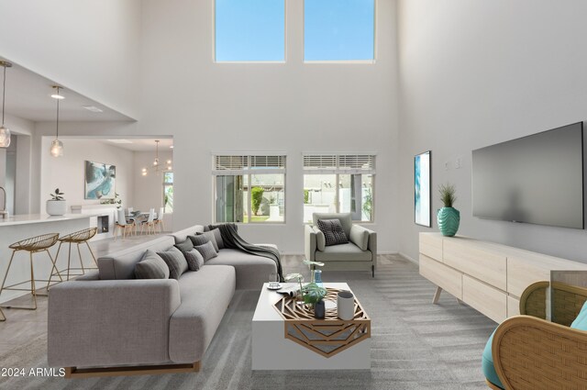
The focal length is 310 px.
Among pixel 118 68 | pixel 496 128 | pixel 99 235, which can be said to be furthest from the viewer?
pixel 99 235

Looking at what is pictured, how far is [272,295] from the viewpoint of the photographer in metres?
2.94

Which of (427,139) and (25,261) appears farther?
(427,139)

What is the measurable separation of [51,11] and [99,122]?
9.43 feet

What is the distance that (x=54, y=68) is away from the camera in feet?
14.0

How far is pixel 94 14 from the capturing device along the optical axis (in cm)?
514

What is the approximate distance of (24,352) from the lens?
2.57 meters

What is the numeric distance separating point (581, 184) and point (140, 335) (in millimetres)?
3509

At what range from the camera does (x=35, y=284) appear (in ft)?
14.3

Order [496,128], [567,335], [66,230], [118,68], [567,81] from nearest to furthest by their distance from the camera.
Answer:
[567,335]
[567,81]
[496,128]
[66,230]
[118,68]

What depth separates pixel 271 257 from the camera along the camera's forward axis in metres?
4.26

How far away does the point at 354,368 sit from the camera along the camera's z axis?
7.53 ft

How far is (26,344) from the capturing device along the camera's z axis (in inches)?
107

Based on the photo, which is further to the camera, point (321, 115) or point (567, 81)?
point (321, 115)

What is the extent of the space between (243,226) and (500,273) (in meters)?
5.18

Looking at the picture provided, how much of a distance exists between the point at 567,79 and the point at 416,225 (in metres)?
3.61

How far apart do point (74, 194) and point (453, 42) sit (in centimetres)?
967

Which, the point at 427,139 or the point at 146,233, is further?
the point at 146,233

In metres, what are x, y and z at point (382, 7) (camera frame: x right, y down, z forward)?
(1.99, -4.20, 6.90)

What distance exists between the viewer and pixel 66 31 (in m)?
4.47

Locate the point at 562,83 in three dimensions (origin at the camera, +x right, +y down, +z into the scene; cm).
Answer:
(235, -97, 268)

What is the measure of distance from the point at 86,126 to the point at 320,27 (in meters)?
5.62

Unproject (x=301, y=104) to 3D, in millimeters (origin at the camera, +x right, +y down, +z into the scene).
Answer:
(172, -2000, 6773)
